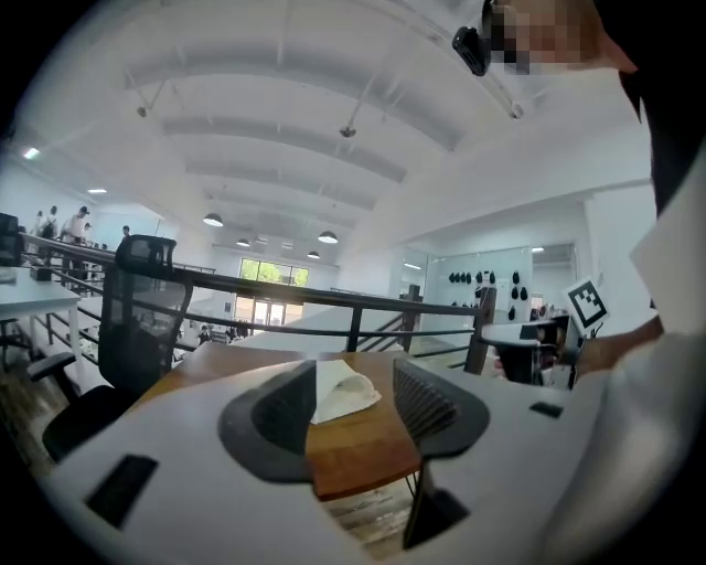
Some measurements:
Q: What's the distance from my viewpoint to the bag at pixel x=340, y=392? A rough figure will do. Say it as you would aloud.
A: Forty-two centimetres.
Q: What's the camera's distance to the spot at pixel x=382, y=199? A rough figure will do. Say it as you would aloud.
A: Four hundred twenty-eight centimetres.
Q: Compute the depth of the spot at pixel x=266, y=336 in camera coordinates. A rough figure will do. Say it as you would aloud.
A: Two hundred seven centimetres.
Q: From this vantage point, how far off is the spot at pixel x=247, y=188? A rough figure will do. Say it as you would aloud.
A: Three hundred eighty-nine centimetres.
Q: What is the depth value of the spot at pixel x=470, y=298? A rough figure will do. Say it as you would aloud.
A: Three hundred fifty-seven centimetres.
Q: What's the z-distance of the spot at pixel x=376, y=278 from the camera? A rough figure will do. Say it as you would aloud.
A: Four hundred forty-three centimetres.
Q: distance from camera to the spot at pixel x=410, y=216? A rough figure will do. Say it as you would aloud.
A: Three hundred ten centimetres.
